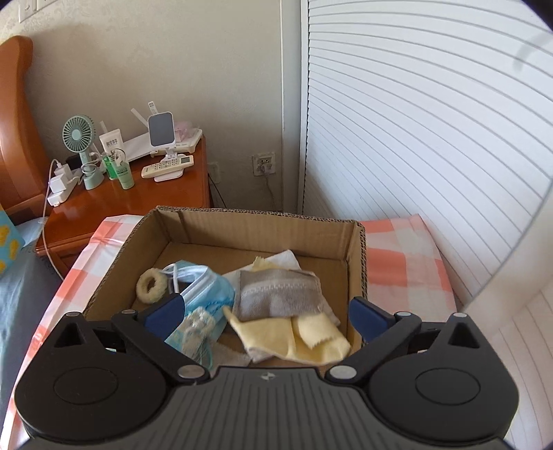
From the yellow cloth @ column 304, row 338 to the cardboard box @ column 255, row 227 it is 13 cm.
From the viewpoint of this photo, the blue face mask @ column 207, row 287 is 23 cm away.
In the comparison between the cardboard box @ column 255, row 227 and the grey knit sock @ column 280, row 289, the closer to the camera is the grey knit sock.
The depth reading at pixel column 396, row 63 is 31 cm.
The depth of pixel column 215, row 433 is 4 cm.
